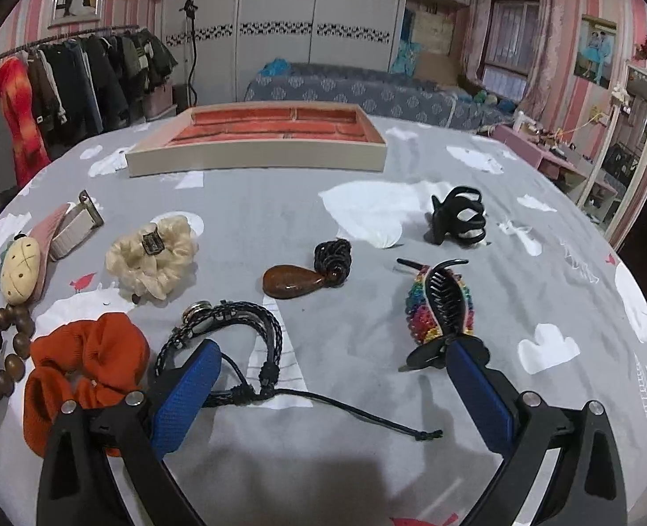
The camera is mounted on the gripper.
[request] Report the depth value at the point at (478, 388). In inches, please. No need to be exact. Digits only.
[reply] 3
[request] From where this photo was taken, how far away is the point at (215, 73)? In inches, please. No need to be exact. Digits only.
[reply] 104
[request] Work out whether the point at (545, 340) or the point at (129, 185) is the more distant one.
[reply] point at (129, 185)
